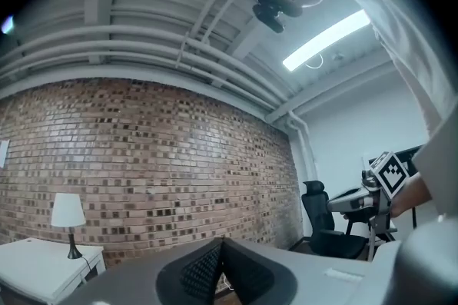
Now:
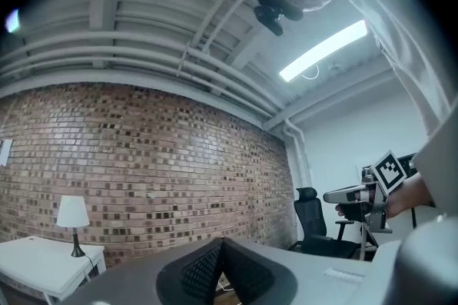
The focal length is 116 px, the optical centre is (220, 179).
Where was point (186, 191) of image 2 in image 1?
[188, 186]
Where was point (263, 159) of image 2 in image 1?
[268, 152]
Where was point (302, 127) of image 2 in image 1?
[306, 119]
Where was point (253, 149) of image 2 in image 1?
[257, 142]
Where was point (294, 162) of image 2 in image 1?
[299, 155]
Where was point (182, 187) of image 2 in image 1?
[184, 181]
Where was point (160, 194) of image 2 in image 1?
[160, 190]
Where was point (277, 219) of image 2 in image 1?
[283, 214]
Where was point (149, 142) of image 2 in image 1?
[148, 135]
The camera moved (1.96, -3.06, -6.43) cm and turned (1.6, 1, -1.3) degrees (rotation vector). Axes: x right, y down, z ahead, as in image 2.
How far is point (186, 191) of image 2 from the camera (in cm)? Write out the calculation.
Match in image 1: (188, 186)
Lens distortion: small
With the camera's turn undone = (188, 186) rotated by (-1.6, -1, 1.3) degrees = (186, 189)
Shift in y = 189 - 191 = -2 px, too small to triangulate
Estimated depth ≈ 106.3 cm
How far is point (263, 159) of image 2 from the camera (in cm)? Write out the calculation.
Match in image 1: (268, 152)
Lens distortion: small
With the camera's turn undone = (268, 152) rotated by (-1.6, -1, 1.3) degrees = (266, 157)
Shift in x = 266 - 263 = 3 px, too small to triangulate
Estimated depth ≈ 186.2 cm
